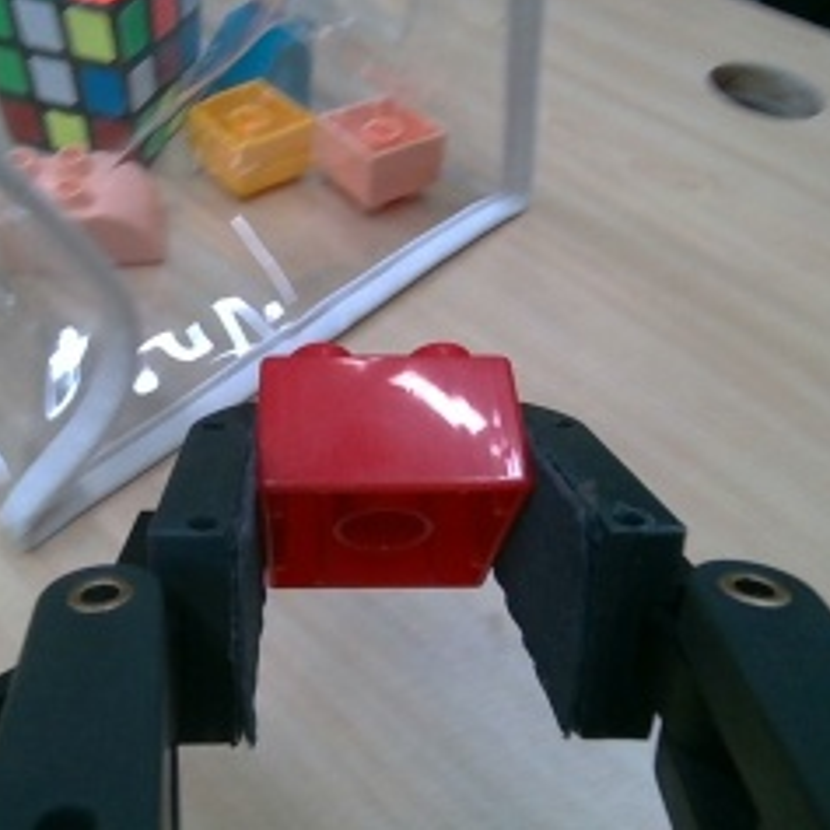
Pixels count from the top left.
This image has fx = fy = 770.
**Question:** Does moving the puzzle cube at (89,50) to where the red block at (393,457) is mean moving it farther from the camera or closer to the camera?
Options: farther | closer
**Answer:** closer

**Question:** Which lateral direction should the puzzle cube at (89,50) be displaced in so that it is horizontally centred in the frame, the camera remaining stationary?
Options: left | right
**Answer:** right

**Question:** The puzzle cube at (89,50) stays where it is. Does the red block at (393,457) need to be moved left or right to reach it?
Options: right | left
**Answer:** left

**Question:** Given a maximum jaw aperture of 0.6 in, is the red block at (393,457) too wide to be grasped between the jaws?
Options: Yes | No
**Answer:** Yes

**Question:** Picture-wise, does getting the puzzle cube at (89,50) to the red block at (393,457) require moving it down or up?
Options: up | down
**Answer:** down

